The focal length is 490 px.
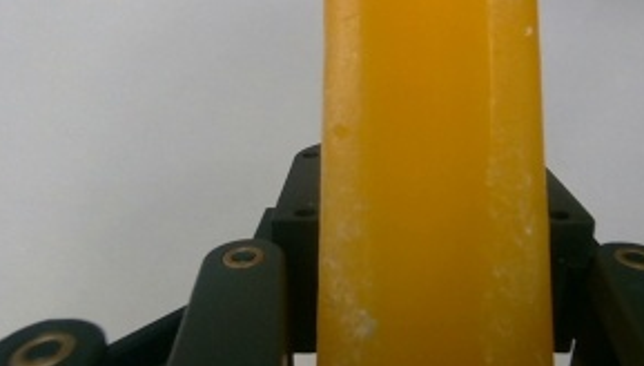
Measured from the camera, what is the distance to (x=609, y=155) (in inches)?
7.89

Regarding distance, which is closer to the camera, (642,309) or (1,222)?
(642,309)

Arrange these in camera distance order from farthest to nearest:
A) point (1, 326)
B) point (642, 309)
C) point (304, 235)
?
point (1, 326) → point (304, 235) → point (642, 309)

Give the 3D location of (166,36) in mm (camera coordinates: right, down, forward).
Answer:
(-72, -69, 239)

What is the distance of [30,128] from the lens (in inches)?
9.10

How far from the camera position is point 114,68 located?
0.237 m

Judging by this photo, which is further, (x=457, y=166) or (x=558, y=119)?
(x=558, y=119)

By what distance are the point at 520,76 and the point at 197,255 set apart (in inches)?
6.43

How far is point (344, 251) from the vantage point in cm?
7.1

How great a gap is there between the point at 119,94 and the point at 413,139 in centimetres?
19.5

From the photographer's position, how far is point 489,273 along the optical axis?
67mm

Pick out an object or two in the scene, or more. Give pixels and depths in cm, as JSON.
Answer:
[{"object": "orange block", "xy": [433, 195], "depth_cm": 7.0}]

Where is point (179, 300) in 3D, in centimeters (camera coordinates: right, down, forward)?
(-5.6, 4.7, 20.1)

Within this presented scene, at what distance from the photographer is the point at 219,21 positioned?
0.784 feet

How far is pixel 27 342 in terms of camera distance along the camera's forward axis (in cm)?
6.5

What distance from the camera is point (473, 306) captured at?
66mm
